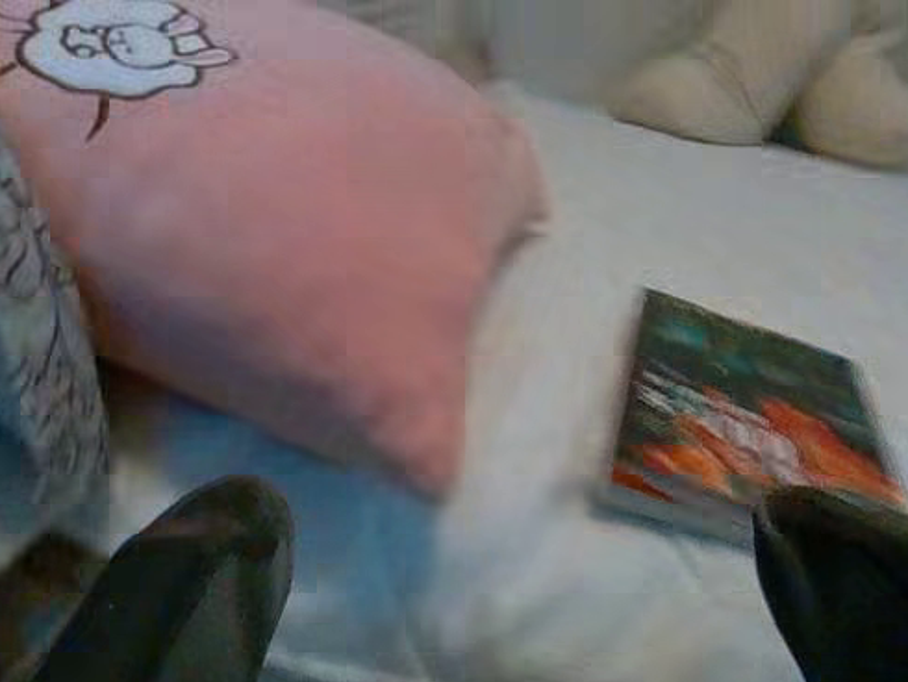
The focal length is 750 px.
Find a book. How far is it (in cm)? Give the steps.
Position in the image: (745, 417)
Opposite edges: (624, 399), (890, 469)
Size in the image = sqrt((890 - 624)^2 + (469 - 399)^2) = 275 px
Physical size: about 14.2 cm
Distance = focal length * physical size / size in the image = 750 * 14.2 / 275 = 38.7 cm
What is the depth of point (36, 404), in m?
0.226
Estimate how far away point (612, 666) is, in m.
0.301
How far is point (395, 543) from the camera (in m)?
0.310
